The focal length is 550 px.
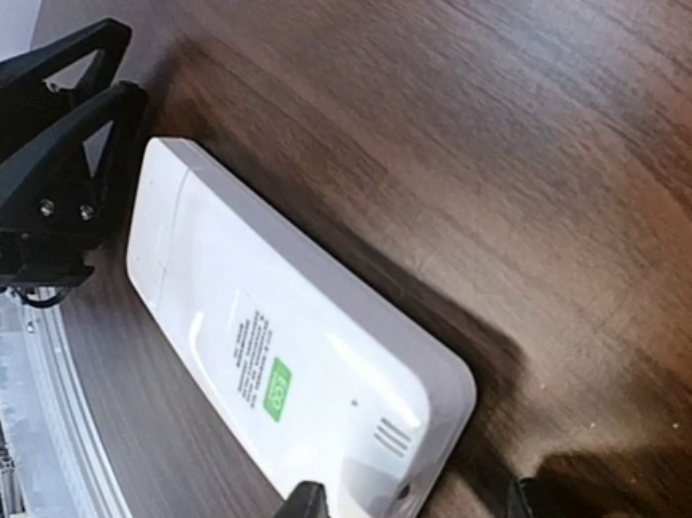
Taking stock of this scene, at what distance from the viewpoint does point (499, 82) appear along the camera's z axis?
3.76 inches

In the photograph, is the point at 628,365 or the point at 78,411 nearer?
the point at 628,365

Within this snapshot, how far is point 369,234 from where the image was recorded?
122 millimetres

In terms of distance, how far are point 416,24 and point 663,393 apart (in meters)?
0.088

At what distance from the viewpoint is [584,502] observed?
0.281 feet

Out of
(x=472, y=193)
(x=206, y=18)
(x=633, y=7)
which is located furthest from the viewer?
(x=206, y=18)

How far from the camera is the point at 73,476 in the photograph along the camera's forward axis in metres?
0.359

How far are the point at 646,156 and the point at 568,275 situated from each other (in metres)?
0.024

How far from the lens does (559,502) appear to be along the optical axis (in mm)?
90

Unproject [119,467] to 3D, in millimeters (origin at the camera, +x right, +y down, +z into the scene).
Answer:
(-127, 116, 272)

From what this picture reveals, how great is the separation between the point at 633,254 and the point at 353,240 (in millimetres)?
65

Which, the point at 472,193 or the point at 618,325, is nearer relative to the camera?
the point at 618,325

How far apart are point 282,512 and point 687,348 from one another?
0.070 m

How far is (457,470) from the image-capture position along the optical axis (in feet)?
0.350

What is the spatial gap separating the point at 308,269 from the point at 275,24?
0.251 ft

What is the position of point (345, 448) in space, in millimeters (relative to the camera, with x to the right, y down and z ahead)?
(-1, 38, 105)

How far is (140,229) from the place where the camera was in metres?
0.180

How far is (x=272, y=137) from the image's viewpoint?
148mm

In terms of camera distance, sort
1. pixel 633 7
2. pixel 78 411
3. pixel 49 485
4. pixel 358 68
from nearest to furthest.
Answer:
pixel 633 7
pixel 358 68
pixel 78 411
pixel 49 485

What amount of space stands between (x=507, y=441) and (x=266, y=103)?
0.359 ft

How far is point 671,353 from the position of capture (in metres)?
0.074

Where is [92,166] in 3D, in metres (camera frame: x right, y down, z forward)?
(-0.136, -0.046, 0.267)

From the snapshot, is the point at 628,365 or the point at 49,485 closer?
the point at 628,365
